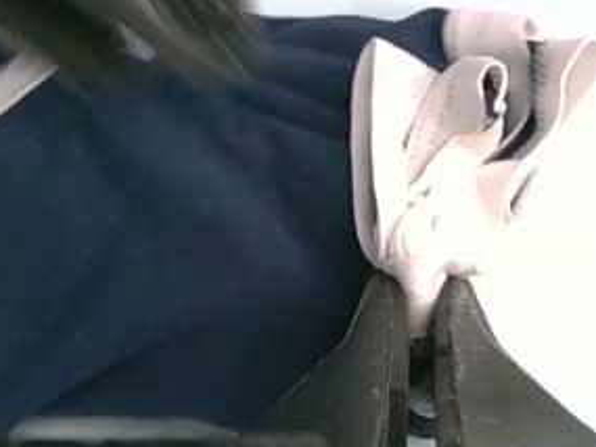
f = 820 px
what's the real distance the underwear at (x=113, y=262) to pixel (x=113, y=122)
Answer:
1.0 inches
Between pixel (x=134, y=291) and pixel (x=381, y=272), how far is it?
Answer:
1.7 inches
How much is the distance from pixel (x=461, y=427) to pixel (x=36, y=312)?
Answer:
3.5 inches
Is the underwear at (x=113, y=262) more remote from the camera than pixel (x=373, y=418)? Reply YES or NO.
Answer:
YES
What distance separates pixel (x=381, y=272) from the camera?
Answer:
5.8 inches
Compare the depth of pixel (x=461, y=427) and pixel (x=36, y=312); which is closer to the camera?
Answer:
Pixel (x=461, y=427)
